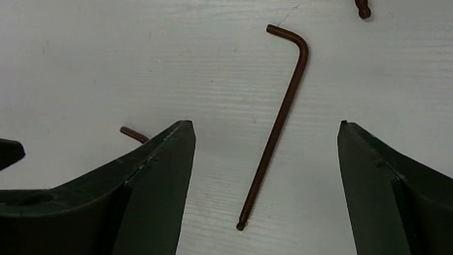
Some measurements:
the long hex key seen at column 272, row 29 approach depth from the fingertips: 0.11 metres
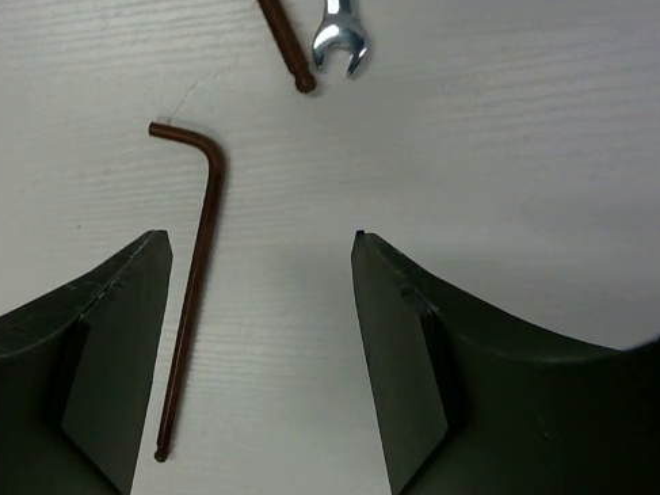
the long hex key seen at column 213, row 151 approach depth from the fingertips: 0.06 metres
